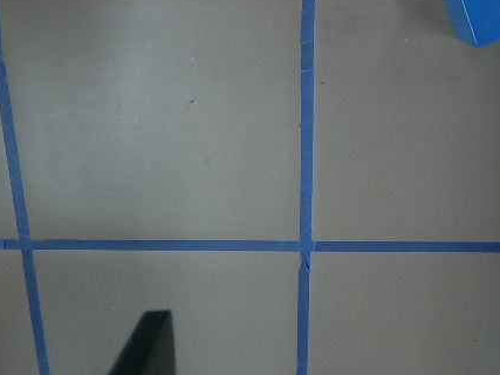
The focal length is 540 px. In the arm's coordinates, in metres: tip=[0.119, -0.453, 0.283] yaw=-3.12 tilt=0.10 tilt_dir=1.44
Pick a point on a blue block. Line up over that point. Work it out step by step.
Blue block: pixel (492, 0)
Where the gripper would land: (315, 119)
Error right in the image: about 0.119 m
Error up in the image: about 0.091 m
Image right, in the arm's axes = (cos(yaw), sin(yaw)) = (cos(-3.12), sin(-3.12)) = (-1.000, -0.022)
Image up, in the arm's axes = (-sin(yaw), cos(yaw)) = (0.022, -1.000)
Move = error right * image right + error up * image up = 0.119 * (-1.000, -0.022) + 0.091 * (0.022, -1.000) = (-0.117, -0.094) m
Goal = tip + move = (0.119, -0.453) + (-0.117, -0.094) = (0.002, -0.547) m
Distance to move = sqrt((-0.117)^2 + (-0.094)^2) = 0.150 m
Already lined up (within 0.02 m)? 0.150 >= 0.02, so no
